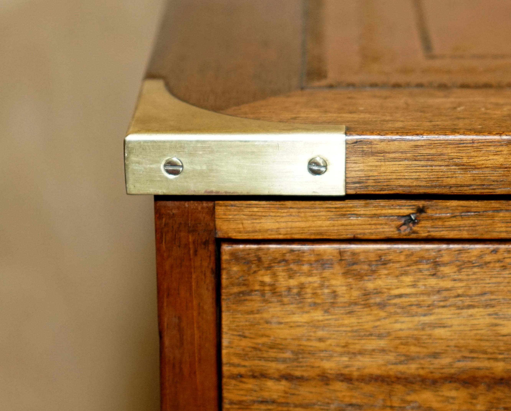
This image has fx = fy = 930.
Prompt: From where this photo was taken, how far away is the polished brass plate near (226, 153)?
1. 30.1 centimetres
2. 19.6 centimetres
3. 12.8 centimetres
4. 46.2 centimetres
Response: 1

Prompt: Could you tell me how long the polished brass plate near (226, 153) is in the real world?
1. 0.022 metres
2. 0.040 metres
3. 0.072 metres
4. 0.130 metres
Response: 3

